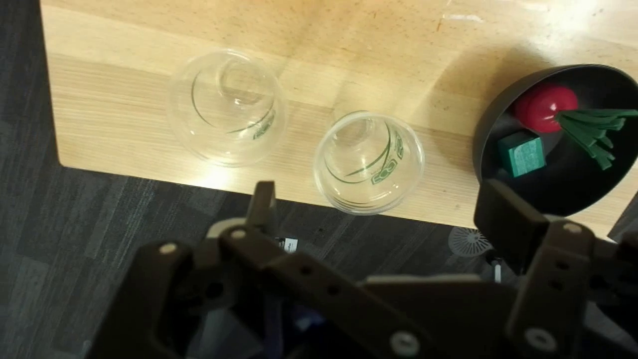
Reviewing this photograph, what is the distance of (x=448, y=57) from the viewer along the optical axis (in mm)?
382

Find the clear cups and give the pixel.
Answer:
[369, 167]

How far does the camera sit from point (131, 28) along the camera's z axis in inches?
14.24

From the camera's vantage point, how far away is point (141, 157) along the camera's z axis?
0.420 meters

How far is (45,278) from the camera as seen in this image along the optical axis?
4.555 ft

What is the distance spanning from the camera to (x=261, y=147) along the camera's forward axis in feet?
1.368

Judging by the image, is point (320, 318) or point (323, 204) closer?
point (320, 318)

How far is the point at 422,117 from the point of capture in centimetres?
40.8

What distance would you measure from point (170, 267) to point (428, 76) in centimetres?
35.8

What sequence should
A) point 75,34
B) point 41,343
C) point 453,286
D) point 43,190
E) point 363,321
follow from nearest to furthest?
1. point 363,321
2. point 453,286
3. point 75,34
4. point 43,190
5. point 41,343

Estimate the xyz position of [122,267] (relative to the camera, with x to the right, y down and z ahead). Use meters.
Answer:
(-0.740, 0.325, 1.371)

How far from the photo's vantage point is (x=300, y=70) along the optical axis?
0.383 metres

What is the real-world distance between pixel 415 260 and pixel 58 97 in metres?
1.295

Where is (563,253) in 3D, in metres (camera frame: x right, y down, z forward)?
(0.064, 0.019, 0.096)

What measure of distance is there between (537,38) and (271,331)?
41.0 centimetres

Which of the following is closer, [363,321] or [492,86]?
[363,321]

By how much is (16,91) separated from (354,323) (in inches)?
55.90

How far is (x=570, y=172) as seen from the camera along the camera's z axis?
0.425 metres
